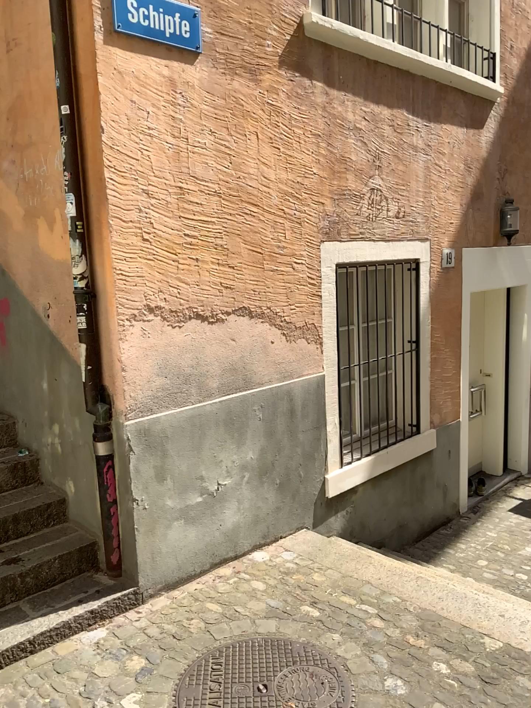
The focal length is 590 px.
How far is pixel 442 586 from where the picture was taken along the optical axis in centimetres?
301

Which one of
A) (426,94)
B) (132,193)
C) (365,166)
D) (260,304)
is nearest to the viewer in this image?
(132,193)

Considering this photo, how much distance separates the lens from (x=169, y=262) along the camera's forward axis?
301 cm

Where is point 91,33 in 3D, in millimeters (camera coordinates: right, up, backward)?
(-795, 1446, -2668)

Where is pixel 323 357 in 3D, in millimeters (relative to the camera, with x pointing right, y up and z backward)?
(380, -32, -3922)

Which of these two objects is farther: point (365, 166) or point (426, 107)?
point (426, 107)

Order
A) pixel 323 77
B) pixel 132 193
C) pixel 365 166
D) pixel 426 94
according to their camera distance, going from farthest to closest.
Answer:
pixel 426 94
pixel 365 166
pixel 323 77
pixel 132 193

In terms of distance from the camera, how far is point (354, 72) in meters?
3.94

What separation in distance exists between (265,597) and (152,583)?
60 cm

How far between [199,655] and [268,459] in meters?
1.30

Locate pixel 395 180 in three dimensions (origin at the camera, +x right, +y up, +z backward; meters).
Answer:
(0.97, 1.29, -4.41)

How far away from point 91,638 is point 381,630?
134 cm

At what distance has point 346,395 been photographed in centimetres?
461

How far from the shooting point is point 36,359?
3494 millimetres

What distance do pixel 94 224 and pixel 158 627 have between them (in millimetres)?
1944

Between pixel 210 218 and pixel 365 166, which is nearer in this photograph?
pixel 210 218

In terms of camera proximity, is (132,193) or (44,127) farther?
(44,127)

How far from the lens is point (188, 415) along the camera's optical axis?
10.4ft

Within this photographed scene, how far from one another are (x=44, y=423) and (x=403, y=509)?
2.94 metres

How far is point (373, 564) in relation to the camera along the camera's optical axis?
10.9ft

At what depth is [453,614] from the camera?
9.19ft

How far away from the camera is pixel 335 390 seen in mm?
4121

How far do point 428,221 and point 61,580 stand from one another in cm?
371
